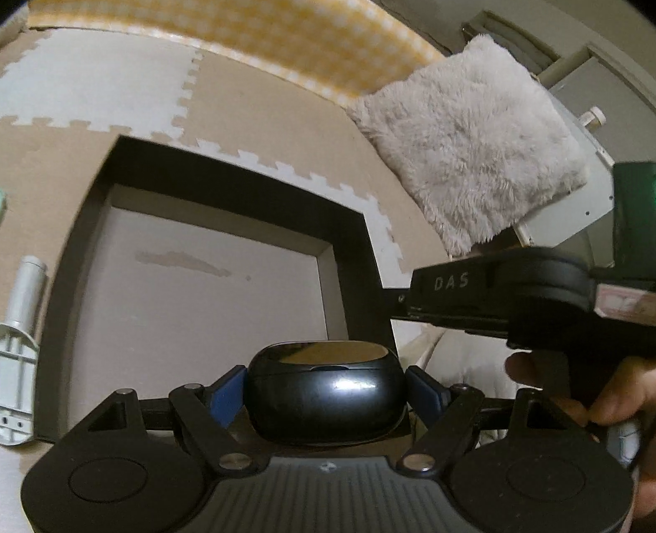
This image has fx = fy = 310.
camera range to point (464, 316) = 128 mm
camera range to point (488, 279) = 106 mm
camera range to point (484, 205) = 479 mm
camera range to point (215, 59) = 411 mm
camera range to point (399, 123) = 505 mm
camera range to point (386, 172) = 522 mm
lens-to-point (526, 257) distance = 92 mm
